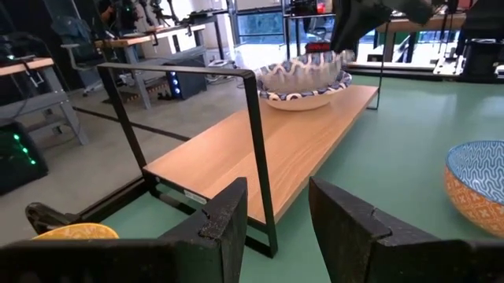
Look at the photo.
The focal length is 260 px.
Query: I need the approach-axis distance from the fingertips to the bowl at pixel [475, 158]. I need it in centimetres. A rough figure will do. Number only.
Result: 16
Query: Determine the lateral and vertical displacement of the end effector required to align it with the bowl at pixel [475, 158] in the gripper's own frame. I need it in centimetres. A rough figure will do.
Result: right: 24, then down: 6
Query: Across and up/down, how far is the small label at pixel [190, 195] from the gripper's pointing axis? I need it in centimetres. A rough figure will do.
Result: left: 9, then down: 10
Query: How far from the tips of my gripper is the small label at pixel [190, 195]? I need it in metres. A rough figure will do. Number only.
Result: 0.21
